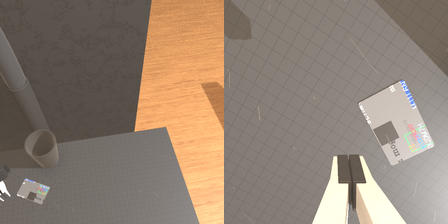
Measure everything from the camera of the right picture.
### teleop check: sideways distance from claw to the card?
The side offset from the fingertips to the card works out to 5.9 centimetres to the right.

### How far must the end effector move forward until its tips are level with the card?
Measured along the approach axis, the fingertips are short of the card by 8.6 centimetres.

